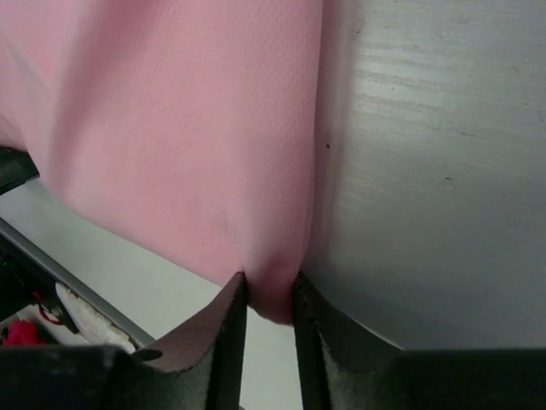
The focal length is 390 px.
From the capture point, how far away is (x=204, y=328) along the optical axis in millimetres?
91

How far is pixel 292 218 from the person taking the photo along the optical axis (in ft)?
0.414

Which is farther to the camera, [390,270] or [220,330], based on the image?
[390,270]

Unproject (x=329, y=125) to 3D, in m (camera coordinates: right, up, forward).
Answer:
(0.016, 0.022, 0.109)

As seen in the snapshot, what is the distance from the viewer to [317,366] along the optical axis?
0.078 m

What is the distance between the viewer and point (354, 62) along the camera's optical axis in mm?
96

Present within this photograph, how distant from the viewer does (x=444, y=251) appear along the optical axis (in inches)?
4.07

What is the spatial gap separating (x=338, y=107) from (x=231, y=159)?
0.042 m

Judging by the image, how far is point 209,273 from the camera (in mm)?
170

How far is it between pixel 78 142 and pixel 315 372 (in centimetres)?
16.4

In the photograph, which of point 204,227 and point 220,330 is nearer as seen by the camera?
point 220,330

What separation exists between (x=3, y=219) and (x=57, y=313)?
0.133m

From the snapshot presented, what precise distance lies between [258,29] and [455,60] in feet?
0.161

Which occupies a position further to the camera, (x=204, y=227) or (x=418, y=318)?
(x=204, y=227)

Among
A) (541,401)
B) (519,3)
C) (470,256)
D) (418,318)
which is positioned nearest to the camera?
(541,401)

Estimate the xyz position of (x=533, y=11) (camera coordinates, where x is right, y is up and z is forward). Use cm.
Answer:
(4.6, 3.4, 7.0)

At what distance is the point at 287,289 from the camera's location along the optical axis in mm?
141

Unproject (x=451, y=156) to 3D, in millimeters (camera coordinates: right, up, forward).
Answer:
(41, 11, 91)

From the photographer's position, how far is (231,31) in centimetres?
10.9

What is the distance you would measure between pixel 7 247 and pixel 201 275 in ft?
1.243

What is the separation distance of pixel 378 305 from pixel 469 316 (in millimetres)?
29

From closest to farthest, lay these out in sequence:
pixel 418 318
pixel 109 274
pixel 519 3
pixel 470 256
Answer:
pixel 519 3 < pixel 470 256 < pixel 418 318 < pixel 109 274

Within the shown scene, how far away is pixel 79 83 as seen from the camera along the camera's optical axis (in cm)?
16.4
